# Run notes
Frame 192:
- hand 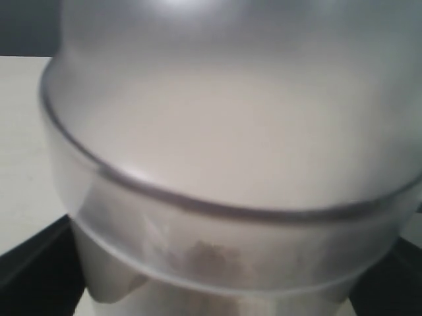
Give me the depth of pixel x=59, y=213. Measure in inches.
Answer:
9.0 inches from the camera.
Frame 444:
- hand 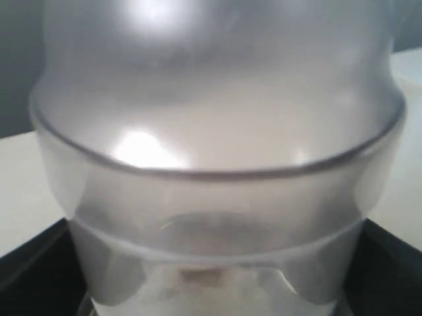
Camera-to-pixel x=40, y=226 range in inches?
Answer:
13.7 inches, roughly.
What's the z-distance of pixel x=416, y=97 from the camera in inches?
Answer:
Roughly 26.9 inches from the viewpoint.
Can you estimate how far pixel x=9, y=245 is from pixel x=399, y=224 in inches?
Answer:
About 16.8 inches.
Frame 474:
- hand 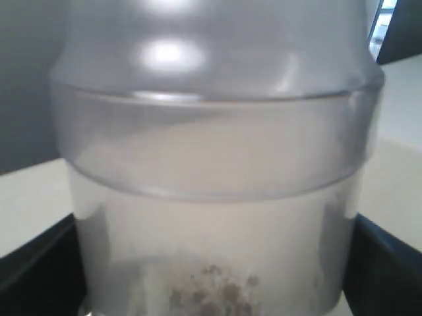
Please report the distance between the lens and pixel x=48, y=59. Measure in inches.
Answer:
Its depth is about 29.6 inches.
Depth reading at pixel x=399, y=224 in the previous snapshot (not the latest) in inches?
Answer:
Somewhere near 15.2 inches.
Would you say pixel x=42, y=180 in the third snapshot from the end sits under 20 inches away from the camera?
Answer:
yes
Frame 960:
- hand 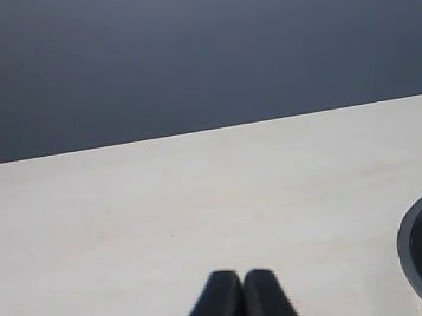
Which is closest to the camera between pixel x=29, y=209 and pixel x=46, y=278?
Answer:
Pretty sure it's pixel x=46, y=278.
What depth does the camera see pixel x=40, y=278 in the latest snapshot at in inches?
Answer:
Pixel x=40, y=278 in the latest snapshot sits about 18.9 inches away.
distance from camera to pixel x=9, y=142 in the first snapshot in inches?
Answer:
It's about 11.1 inches away.
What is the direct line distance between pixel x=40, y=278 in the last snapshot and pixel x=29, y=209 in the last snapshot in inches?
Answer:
Around 5.0 inches, point to point.
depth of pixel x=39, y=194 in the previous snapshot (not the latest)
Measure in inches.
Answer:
The camera is 18.8 inches from pixel x=39, y=194 in the previous snapshot (not the latest).
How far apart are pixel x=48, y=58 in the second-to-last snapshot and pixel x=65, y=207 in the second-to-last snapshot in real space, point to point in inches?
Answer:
About 17.5 inches.
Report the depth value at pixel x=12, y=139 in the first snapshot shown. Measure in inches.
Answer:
I'd say 11.2 inches.
